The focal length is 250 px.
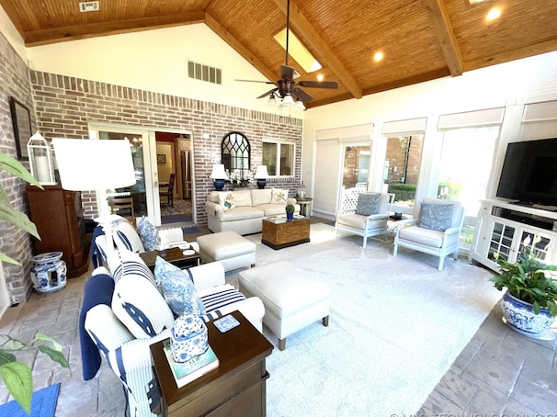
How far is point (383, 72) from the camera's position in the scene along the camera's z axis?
4.62 metres

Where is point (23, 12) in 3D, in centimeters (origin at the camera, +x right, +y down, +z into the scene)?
(-306, -235, 307)

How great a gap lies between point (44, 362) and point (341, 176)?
5670 mm

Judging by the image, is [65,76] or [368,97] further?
[368,97]

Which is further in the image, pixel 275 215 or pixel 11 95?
pixel 275 215

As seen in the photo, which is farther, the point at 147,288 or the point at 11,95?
the point at 11,95

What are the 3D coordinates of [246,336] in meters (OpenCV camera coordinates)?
(-0.15, 0.62, 1.19)

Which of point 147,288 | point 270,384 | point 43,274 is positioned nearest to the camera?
point 147,288

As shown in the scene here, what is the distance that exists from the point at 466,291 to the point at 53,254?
4.67 m

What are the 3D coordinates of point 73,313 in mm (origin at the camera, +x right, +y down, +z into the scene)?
(-1906, 980, 2332)

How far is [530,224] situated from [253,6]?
5.06 m

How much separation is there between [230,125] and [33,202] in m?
3.73

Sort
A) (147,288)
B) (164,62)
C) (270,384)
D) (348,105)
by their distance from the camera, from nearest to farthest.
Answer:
(147,288)
(270,384)
(164,62)
(348,105)

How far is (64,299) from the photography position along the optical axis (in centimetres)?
254

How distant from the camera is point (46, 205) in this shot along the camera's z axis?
9.19 feet

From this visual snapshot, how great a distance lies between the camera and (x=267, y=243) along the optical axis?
422 cm

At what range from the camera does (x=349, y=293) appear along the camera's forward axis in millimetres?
2755

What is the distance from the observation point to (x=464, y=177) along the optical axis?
4.10 m

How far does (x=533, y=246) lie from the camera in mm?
2485

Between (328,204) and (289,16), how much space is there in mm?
4026

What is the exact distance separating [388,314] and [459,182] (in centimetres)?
306

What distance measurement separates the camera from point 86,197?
14.0 ft

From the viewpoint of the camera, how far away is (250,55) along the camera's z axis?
5.44 m
